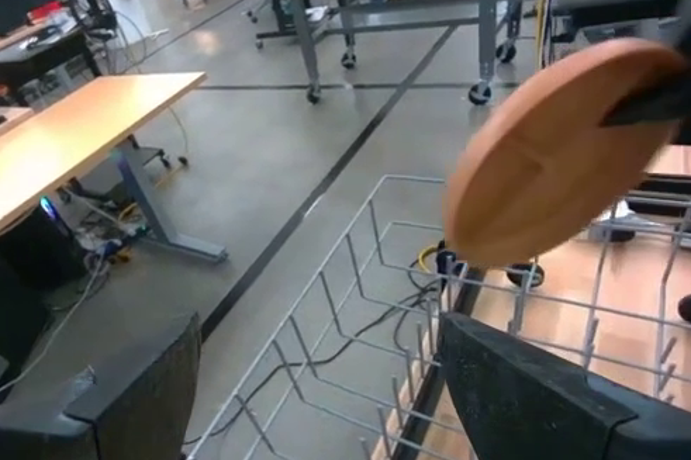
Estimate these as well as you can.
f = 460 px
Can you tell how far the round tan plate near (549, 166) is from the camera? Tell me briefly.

0.348 metres, roughly.

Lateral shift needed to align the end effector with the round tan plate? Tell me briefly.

About 0.196 metres to the right, I think.

